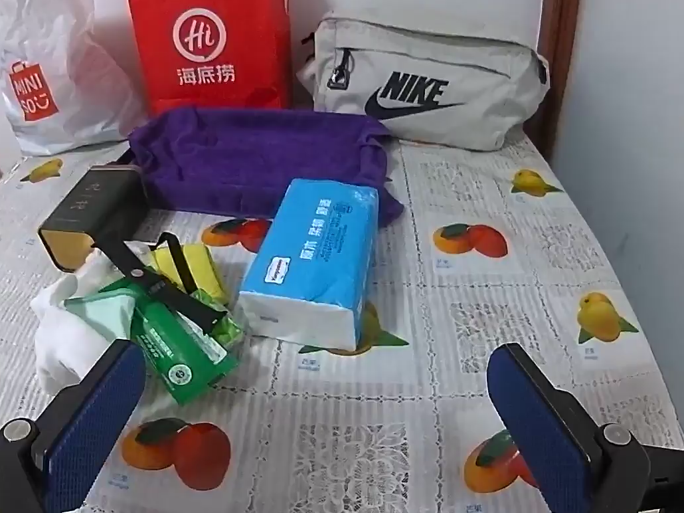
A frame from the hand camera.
Looking at the picture, what's the actual width of the blue tissue pack?
1) 0.089 m 2) 0.181 m 3) 0.127 m 4) 0.062 m
Answer:
1
Guess how far the red paper bag @ (x=209, y=19) is from the lens.
1) 0.527 m 2) 0.053 m 3) 0.245 m 4) 0.114 m
Answer:
1
Which object has the greater depth, the blue tissue pack or the grey Nike bag @ (x=431, y=76)?
1) the blue tissue pack 2) the grey Nike bag
Answer:
2
What distance separates the purple cloth @ (x=206, y=161) from the camera?
1) 0.329 m 2) 0.547 m
Answer:
2
